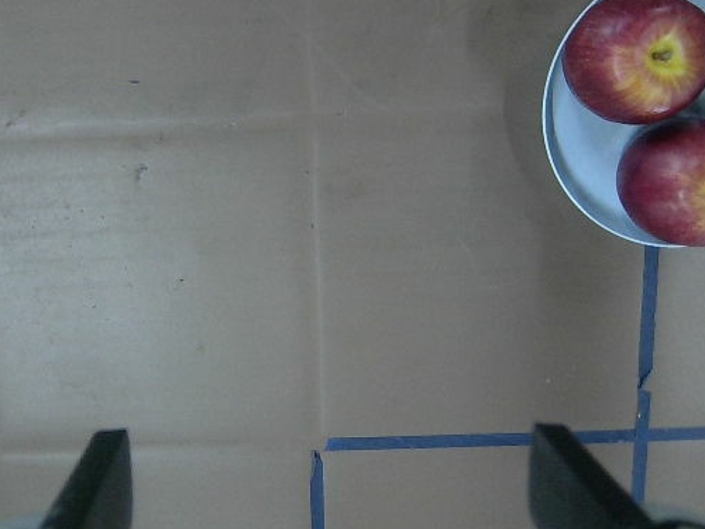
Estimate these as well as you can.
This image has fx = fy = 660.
**Question:** Give the end-effector-frame move to the plate at (583, 143), all three parts. Measure in mm. Leave out the unit. Positive means right and up and forward.
**Answer:** (186, 72, 279)

**Question:** State the distance between the gripper fingertips and the darker apple at (639, 51). Measure in mm. Leave out the unit.
**Answer:** 311

